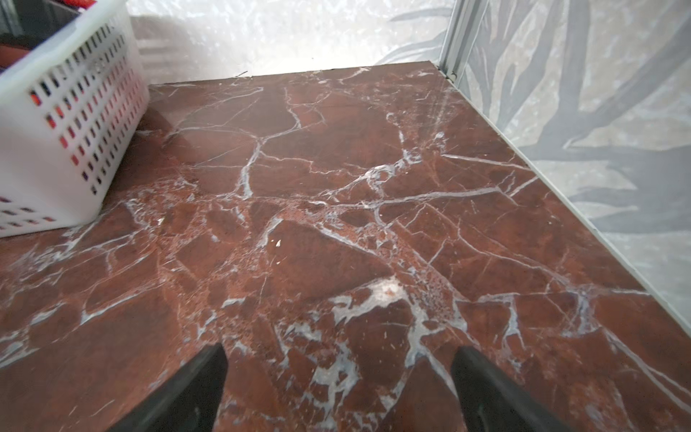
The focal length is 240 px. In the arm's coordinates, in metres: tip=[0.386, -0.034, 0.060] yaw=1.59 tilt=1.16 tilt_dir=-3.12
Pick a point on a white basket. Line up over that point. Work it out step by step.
White basket: pixel (66, 138)
Spot straight below the gripper: (340, 379)
Gap right in the picture ≈ -0.187 m
Gap up in the picture ≈ 0.121 m
Picture right, in the arm's axes = (cos(yaw), sin(yaw)) = (cos(1.59), sin(1.59)) = (-0.019, 1.000)
Picture up, in the arm's axes = (-sin(yaw), cos(yaw)) = (-1.000, -0.019)
Move = gap right × picture right + gap up × picture up = -0.187 × (-0.019, 1.000) + 0.121 × (-1.000, -0.019) = (-0.117, -0.189) m
Target = tip + move = (0.386, -0.034) + (-0.117, -0.189) = (0.269, -0.223) m
Length of the move = √((-0.117)² + (-0.189)²) = 0.222 m
Lined up to begin with (within 0.02 m)? 0.222 ≥ 0.02, so no
